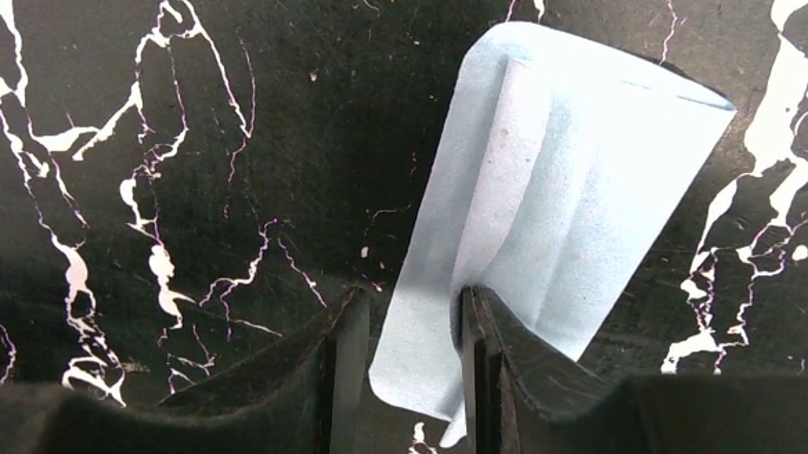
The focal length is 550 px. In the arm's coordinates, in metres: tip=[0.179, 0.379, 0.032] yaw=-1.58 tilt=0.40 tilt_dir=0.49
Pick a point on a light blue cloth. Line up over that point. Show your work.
Light blue cloth: pixel (567, 216)
Going straight down, the gripper lands at: (425, 266)
Gap right in the picture ≈ 0.040 m
Gap up in the picture ≈ 0.021 m
Picture right, in the arm's axes = (cos(yaw), sin(yaw)) = (cos(-1.58), sin(-1.58)) = (-0.009, -1.000)
Picture up, in the arm's axes = (-sin(yaw), cos(yaw)) = (1.000, -0.009)
Move = gap right × picture right + gap up × picture up = 0.040 × (-0.009, -1.000) + 0.021 × (1.000, -0.009) = (0.021, -0.040) m
Target = tip + move = (0.179, 0.379) + (0.021, -0.040) = (0.200, 0.339) m
Distance to move = √(0.021² + (-0.040)²) = 0.045 m
Lined up already (within 0.02 m)? 0.045 ≥ 0.02, so no
